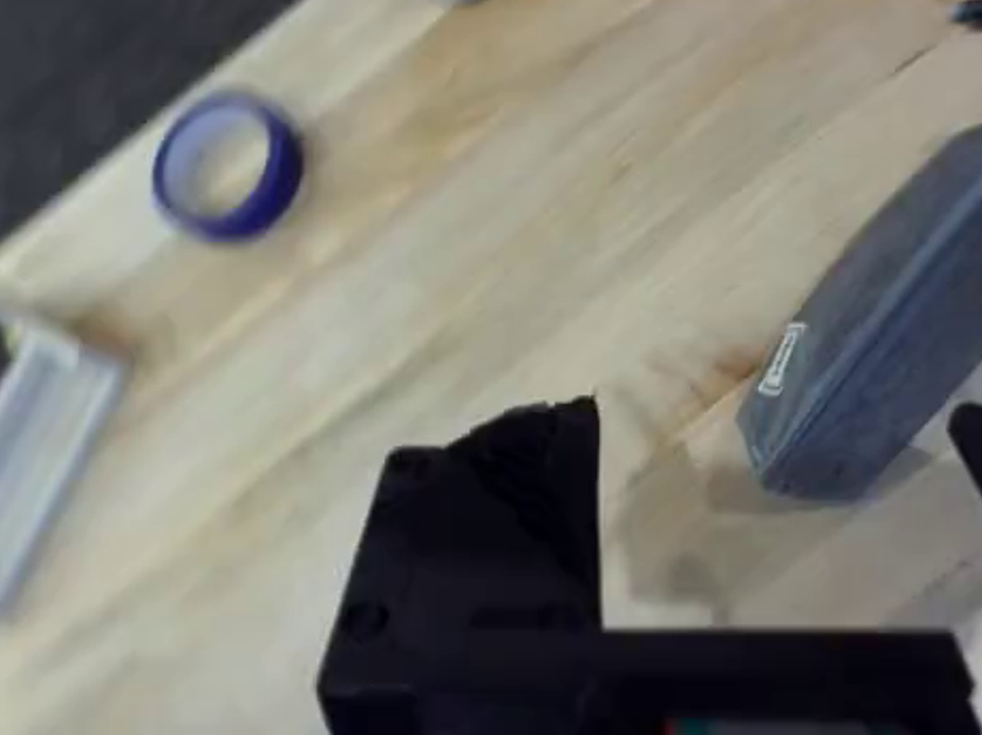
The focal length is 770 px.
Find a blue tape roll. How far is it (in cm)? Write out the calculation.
Location: (215, 117)
Opposite edges: (191, 230), (266, 105)
Span in pixels = sqrt((266 - 191)^2 + (230 - 105)^2) = 146 px
True span ≈ 9.6 cm
Distance from the camera = focal length * true span / span in pixels = 770 * 9.6 / 146 = 50.6 cm
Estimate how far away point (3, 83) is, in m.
1.740
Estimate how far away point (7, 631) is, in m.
0.502
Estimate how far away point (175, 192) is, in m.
0.520
